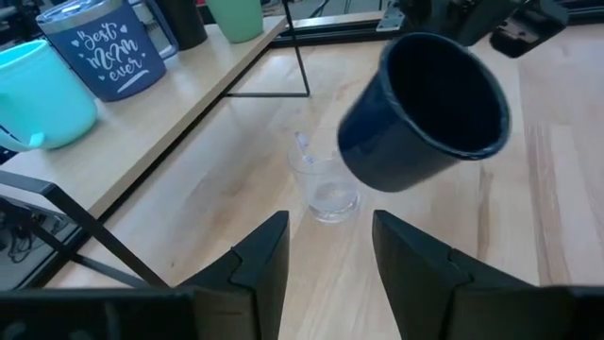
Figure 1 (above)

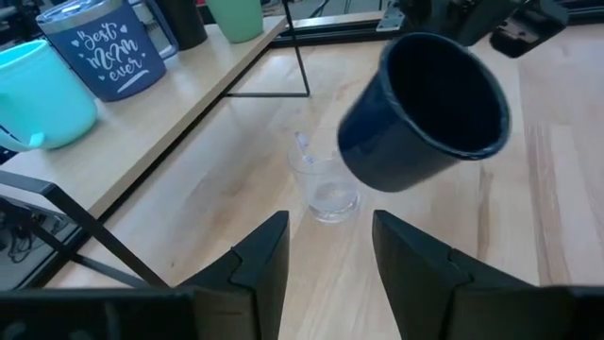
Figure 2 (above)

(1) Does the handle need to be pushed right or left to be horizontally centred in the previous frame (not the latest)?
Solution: Right.
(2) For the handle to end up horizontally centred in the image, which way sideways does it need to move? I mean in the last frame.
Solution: Right.
